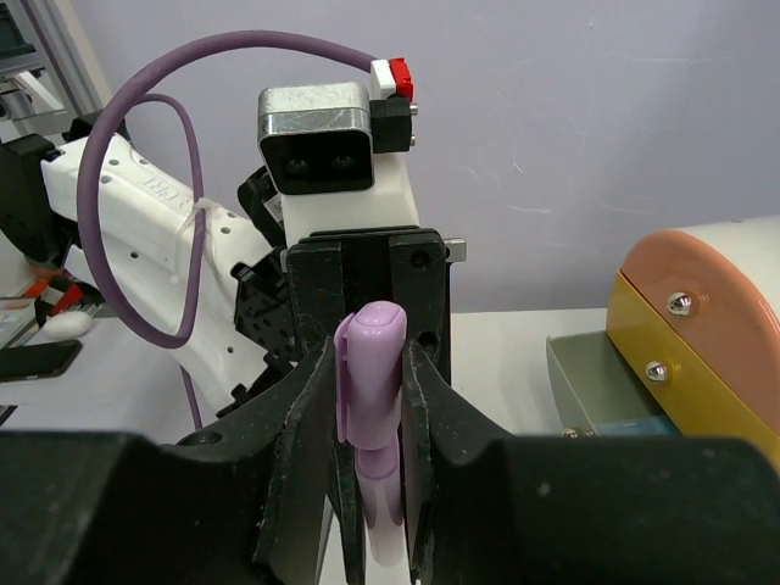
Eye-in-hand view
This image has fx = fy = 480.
Lateral offset, tool tip to the grey-green drawer @ (585, 372) (inches)? Positive means left. -> -8.7
Lateral offset, tool tip to the yellow drawer @ (701, 383) (inches)? Count left as positive. -> -9.9
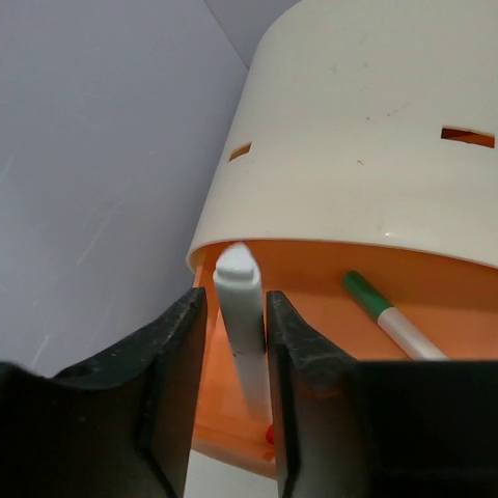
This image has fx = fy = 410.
Lateral offset, tool tip to the green-cap pen @ (382, 311) (inches)? Count left as positive. -> -2.9
Lateral offset, tool tip to the white pen @ (240, 280) (inches)? Positive means left. -> -0.1
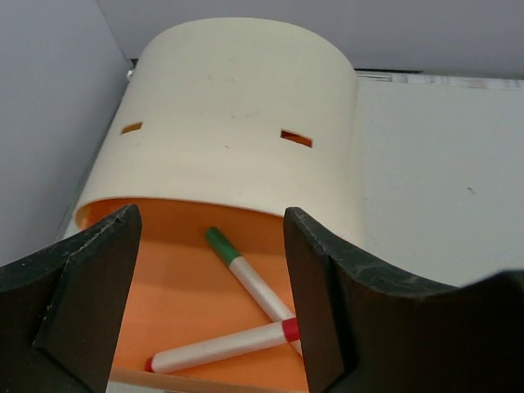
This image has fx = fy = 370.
Lateral offset, tool tip to the green-capped marker @ (244, 272) (inches)? Positive means left. -> -0.8
Lateral offset, tool tip to the red-capped marker @ (222, 347) (inches)? Use signs: + is left. -> -0.2
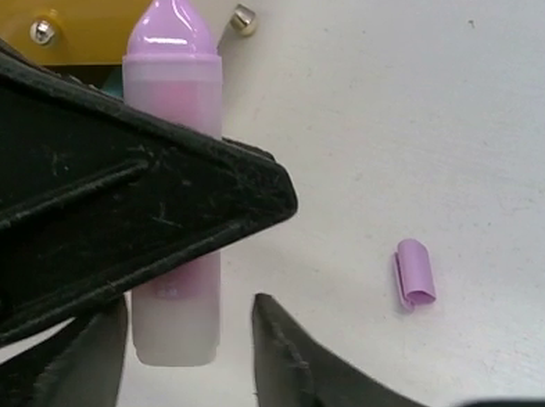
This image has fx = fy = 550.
Lateral offset, tool tip to the lilac cap (inches)? Use signs: + is left. -> -5.2
